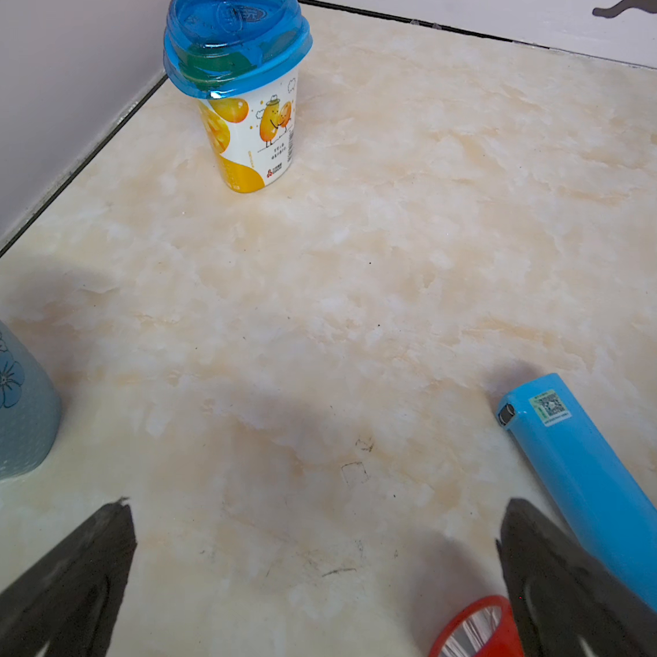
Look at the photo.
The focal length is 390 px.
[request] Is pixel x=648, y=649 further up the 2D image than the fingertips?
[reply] no
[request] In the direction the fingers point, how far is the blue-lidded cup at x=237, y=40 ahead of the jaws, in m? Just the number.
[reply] 0.210
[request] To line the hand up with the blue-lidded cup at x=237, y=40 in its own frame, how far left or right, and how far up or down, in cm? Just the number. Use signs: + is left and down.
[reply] [4.2, -11.7]
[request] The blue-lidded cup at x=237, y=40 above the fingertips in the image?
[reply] yes
